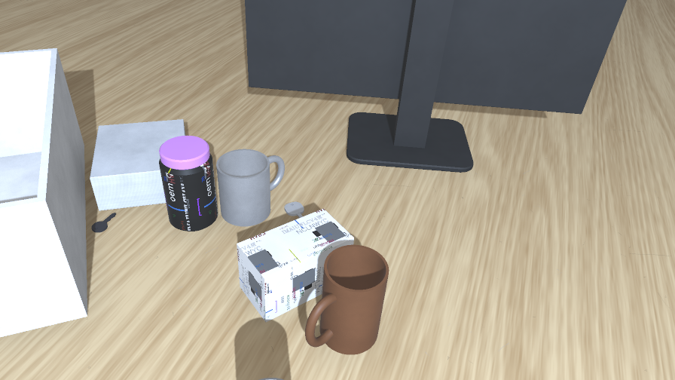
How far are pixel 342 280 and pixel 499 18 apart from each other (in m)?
0.486

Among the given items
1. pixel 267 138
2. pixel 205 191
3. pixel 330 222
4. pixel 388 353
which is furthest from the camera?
pixel 267 138

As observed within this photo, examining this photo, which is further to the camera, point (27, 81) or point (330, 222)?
point (27, 81)

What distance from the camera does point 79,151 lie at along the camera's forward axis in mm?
784

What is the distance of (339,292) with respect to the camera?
51.1 cm

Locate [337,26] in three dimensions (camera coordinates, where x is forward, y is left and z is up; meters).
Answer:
(0.806, -0.001, 0.258)

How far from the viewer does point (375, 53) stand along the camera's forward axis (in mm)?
830

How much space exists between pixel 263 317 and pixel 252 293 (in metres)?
0.030

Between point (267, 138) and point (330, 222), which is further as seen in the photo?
point (267, 138)

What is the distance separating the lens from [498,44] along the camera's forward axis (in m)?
0.809

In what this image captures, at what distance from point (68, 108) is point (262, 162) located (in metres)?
0.307

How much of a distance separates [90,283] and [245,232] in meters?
0.204

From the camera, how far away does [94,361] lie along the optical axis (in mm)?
540

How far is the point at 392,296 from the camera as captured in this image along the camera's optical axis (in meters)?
0.637

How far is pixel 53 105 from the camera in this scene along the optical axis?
62.6cm

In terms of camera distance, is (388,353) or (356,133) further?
(356,133)

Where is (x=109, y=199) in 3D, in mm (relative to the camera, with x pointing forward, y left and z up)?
(723, 323, -13)

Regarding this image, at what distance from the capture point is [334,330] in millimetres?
550

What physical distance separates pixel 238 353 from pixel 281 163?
0.961ft

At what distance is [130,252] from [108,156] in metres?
0.158

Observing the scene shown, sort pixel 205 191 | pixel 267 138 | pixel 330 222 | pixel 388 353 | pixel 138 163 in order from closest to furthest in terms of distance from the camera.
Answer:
pixel 388 353 < pixel 330 222 < pixel 205 191 < pixel 138 163 < pixel 267 138

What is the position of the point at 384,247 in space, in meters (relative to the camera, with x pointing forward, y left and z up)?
(0.707, -0.065, -0.080)

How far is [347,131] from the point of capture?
0.950 meters
